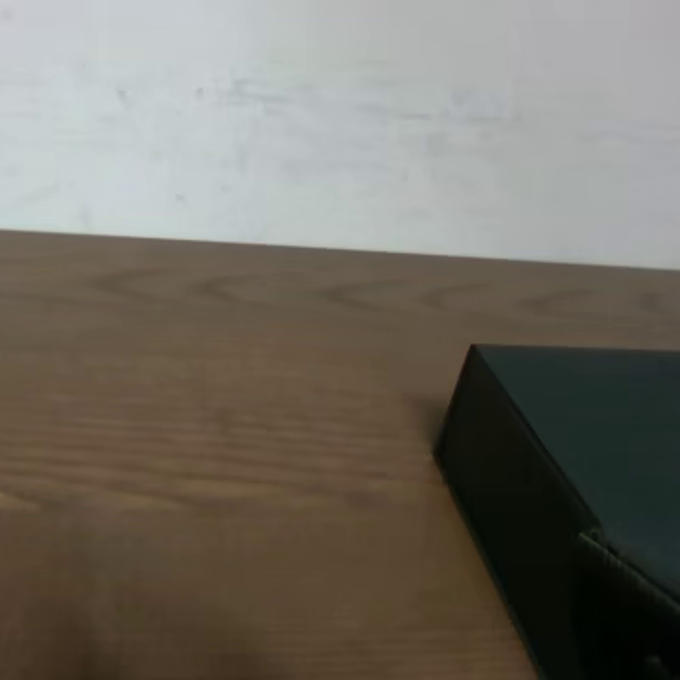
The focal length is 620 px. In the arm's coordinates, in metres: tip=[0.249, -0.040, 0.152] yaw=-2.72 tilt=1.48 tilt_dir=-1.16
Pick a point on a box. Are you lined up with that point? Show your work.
Box: at (662, 471)
Spot straight below the gripper: below the image
Gap right in the image: about 0.177 m
Gap up in the image: about 0.128 m
Image right, in the arm's axes = (cos(yaw), sin(yaw)) = (cos(-2.72), sin(-2.72)) = (-0.912, -0.409)
Image up, in the arm's axes = (-sin(yaw), cos(yaw)) = (0.409, -0.912)
Move = gap right * image right + gap up * image up = 0.177 * (-0.912, -0.409) + 0.128 * (0.409, -0.912) = (-0.109, -0.189) m
New position = tip + move = (0.249, -0.040) + (-0.109, -0.189) = (0.140, -0.229) m
Length of the move = sqrt((-0.109)^2 + (-0.189)^2) = 0.218 m
Lined up (within 0.02 m)? 0.218 >= 0.02, so no
